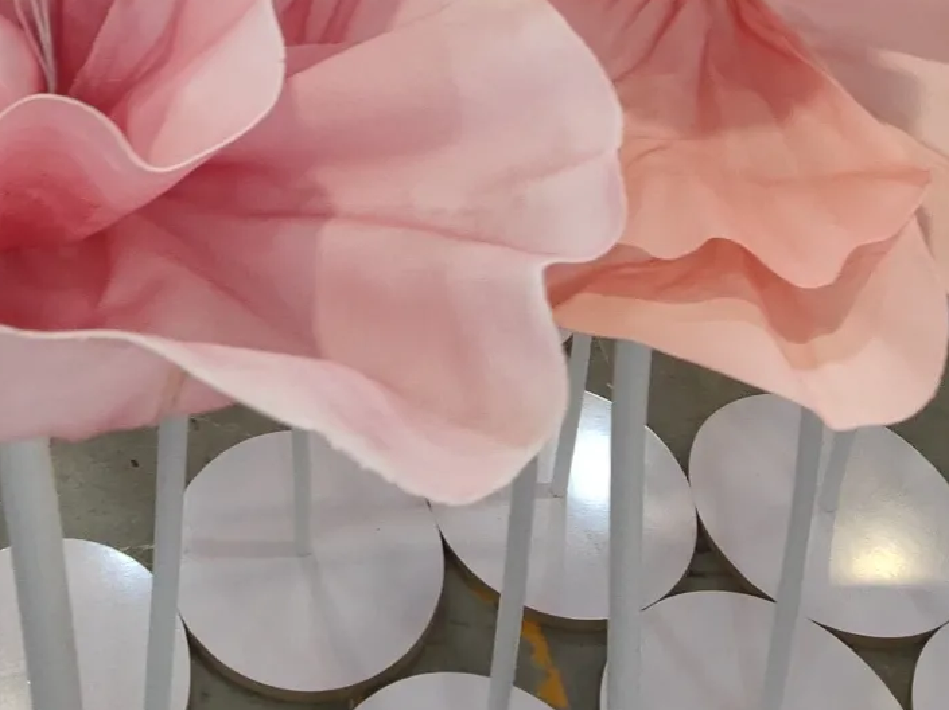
- Distance of the pink ombre petal near <781, 323> from the lens in feet?
- approximately 4.0 ft
- Compute the depth of the white metal stem pole near <789, 581> in camera coordinates. In feet, please.
- approximately 6.6 ft
